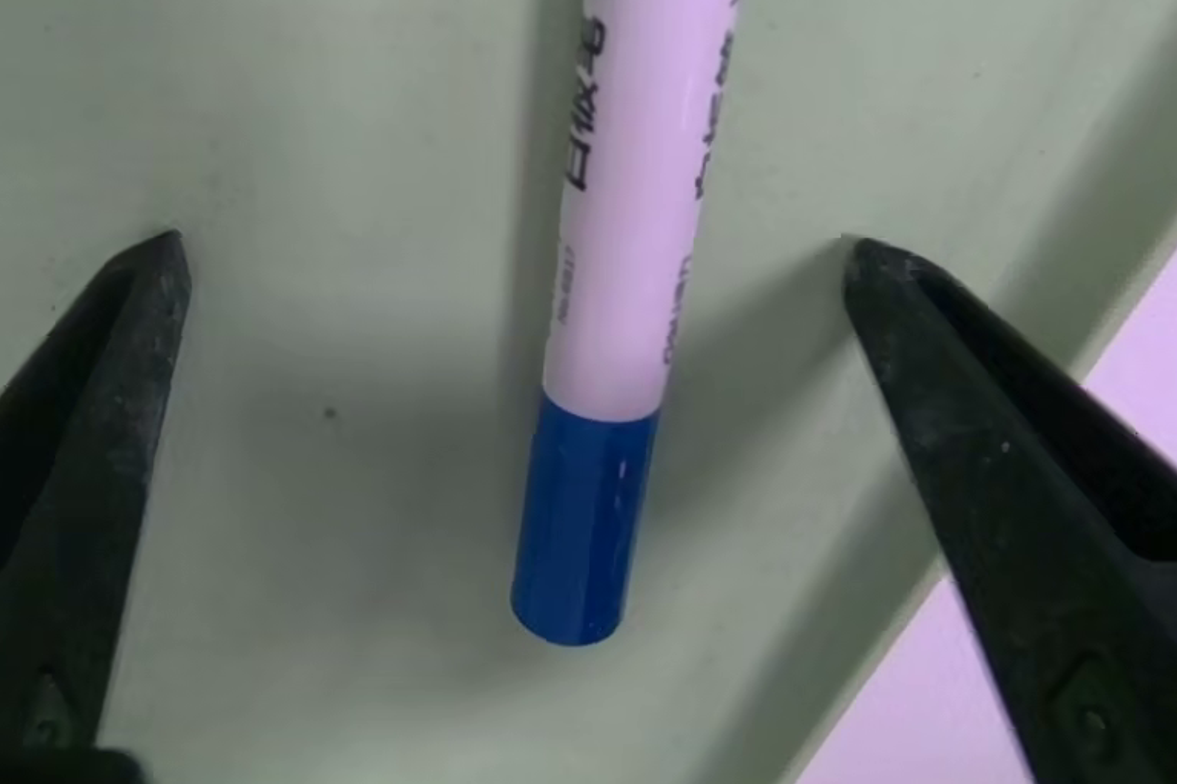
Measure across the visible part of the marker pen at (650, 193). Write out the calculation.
True size ≈ 1.5 cm
Opposite edges: (566, 183), (700, 199)
Apparent size = √((700 - 566)² + (199 - 183)²) = 135 px
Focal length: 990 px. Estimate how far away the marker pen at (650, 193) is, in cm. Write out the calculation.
Distance from the camera = focal length × true size / apparent size = 990 × 1.5 / 135 = 11.0 cm
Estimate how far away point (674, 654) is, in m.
0.159
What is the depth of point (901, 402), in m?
0.109
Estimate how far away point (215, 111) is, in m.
0.115
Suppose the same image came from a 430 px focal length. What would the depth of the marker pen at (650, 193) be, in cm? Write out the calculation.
Distance from the camera = focal length × true size / apparent size = 430 × 1.5 / 135 = 4.8 cm
